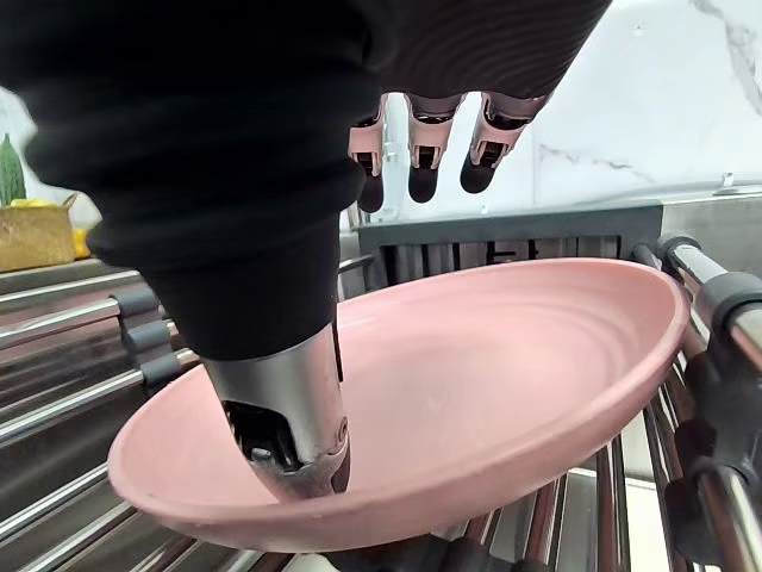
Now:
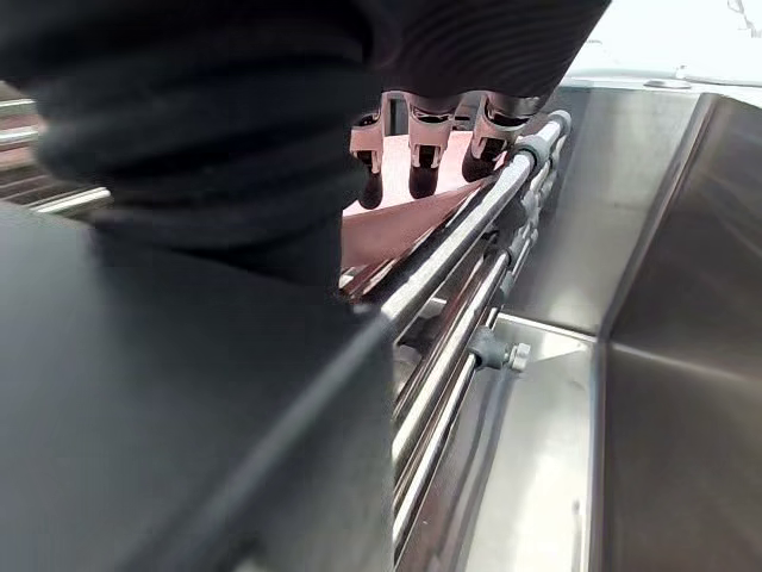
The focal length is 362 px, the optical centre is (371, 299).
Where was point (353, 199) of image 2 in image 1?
on the gripper
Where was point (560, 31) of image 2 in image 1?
on the gripper
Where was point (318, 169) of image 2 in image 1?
on the gripper
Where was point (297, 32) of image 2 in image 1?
on the gripper
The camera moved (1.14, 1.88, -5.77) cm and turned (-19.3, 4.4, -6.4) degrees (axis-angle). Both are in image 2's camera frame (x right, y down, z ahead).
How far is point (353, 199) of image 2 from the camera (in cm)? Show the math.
Match in image 1: it moves with the camera, so can't triangulate
Estimated depth ≈ 6.0 cm
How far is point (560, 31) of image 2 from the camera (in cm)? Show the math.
Match in image 1: it moves with the camera, so can't triangulate
Estimated depth ≈ 5.9 cm
